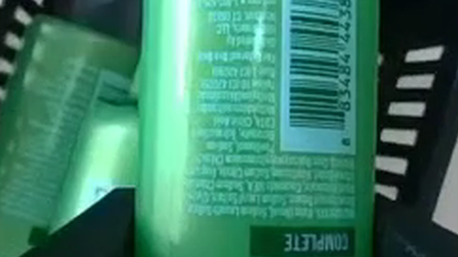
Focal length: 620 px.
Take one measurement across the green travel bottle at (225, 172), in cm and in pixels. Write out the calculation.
Actual span ≈ 3.2 cm
Edges: (140, 171), (371, 175)
Span in pixels = √((371 − 140)² + (175 − 171)²) = 231 px
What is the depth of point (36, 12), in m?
0.15
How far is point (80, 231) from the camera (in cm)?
8.6
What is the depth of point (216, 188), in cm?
7.9
